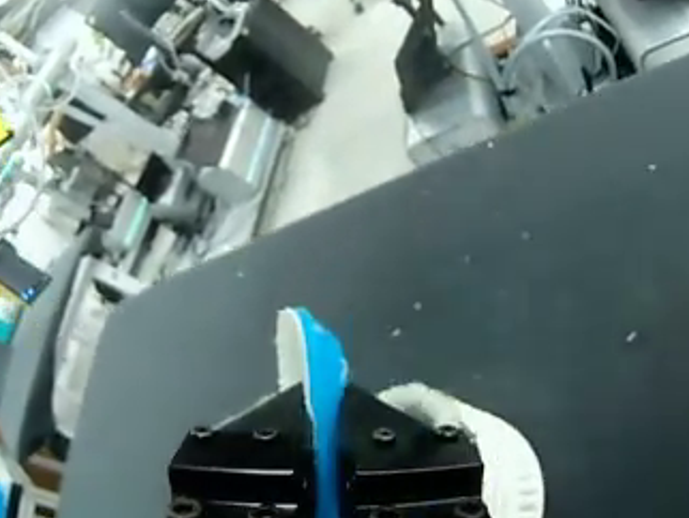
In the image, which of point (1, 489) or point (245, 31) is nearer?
point (1, 489)

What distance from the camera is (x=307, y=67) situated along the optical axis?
6.885ft

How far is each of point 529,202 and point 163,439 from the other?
1.107 feet

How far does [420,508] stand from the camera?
71mm

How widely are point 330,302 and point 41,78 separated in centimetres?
179.8

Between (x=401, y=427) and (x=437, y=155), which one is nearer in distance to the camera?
(x=401, y=427)

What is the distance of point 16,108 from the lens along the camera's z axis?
1.342 meters

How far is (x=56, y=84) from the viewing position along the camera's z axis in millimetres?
1501

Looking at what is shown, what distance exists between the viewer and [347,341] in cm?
25.7

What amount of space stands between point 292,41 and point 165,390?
6.775 ft

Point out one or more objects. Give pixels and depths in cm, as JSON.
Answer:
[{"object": "thin blue-topped insole", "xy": [313, 399], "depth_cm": 9.7}]

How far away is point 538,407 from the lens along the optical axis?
16.4 centimetres

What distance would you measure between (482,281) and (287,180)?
185.3 cm

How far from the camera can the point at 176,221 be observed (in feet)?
7.388

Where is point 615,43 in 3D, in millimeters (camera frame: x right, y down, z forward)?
(600, -455, 778)

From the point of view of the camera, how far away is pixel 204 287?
421 millimetres

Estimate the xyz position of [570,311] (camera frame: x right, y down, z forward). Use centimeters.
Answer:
(9.5, 2.3, 17.3)

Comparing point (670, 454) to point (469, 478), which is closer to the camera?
point (469, 478)
